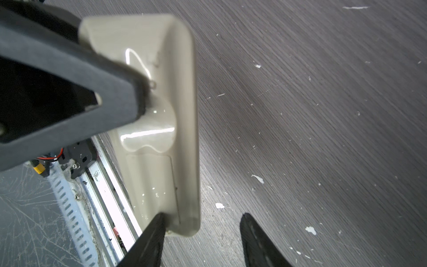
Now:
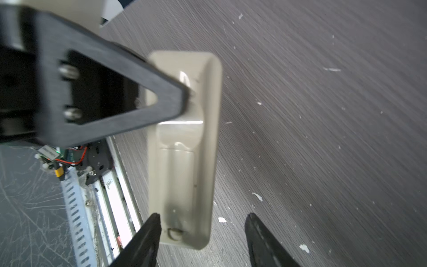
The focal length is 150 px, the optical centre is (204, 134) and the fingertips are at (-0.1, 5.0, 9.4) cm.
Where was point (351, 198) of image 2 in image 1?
[368, 173]
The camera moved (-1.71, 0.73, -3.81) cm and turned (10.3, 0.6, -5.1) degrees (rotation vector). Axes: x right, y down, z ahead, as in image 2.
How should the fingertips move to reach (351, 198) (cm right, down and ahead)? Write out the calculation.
In image 1: (368, 173)
Lens distortion: small, but non-square pixels can throw off triangulation
Estimated depth: about 18.8 cm
Right of the camera: about 18.6 cm
Down from the camera: about 7.4 cm
Offset = (right, down, depth) - fingertips = (18.6, 7.4, 18.8) - (-0.1, 5.0, 9.4) = (18.7, 2.4, 9.4) cm
Between the fingers? no
